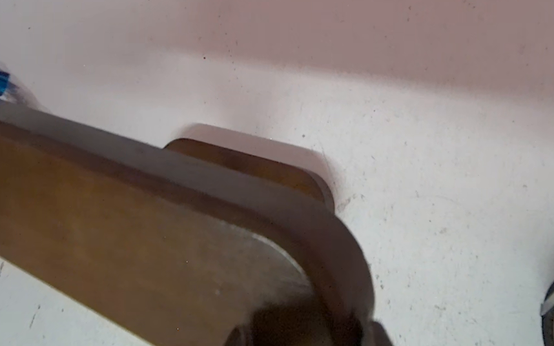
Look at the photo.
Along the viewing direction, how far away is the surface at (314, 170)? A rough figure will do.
27 cm.
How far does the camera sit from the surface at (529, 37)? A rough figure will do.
21 cm.
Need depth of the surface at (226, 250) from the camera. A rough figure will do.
10 cm.
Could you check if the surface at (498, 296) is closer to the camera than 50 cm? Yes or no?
Yes.
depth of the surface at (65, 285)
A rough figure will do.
14 cm.
